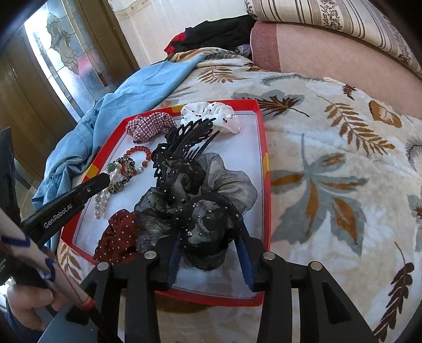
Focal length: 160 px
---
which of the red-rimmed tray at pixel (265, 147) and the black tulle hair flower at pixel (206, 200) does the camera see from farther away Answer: red-rimmed tray
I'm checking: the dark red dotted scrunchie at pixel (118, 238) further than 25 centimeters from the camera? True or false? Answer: false
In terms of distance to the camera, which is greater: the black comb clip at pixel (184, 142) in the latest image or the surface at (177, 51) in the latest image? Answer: surface at (177, 51) in the latest image
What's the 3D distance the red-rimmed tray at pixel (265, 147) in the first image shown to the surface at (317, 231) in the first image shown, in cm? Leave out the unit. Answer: 10.4
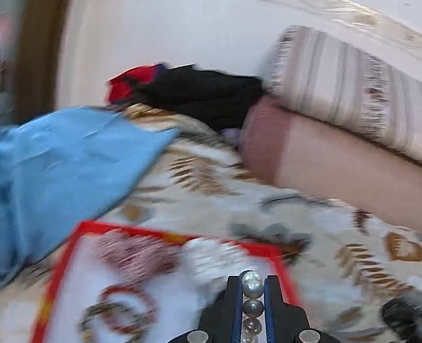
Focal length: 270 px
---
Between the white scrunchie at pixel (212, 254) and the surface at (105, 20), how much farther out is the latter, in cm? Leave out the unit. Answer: 63.8
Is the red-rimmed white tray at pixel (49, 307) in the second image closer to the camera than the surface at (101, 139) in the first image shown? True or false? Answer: true
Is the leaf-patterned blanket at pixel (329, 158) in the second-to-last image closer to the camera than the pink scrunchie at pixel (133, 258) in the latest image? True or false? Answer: true
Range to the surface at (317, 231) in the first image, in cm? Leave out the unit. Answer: 12.8
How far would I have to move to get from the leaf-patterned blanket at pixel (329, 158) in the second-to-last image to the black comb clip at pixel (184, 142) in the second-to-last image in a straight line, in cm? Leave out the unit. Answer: 18.6
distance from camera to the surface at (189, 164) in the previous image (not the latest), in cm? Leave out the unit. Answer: 13.5
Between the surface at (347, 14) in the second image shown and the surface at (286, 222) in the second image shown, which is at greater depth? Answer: surface at (347, 14) in the second image shown
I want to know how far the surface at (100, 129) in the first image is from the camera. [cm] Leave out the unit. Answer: 30.3
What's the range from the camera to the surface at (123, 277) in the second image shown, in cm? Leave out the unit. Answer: 27.4
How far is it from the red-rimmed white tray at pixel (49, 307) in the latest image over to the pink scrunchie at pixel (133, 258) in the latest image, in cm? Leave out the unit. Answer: 10.4
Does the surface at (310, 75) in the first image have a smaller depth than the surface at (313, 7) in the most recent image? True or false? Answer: true
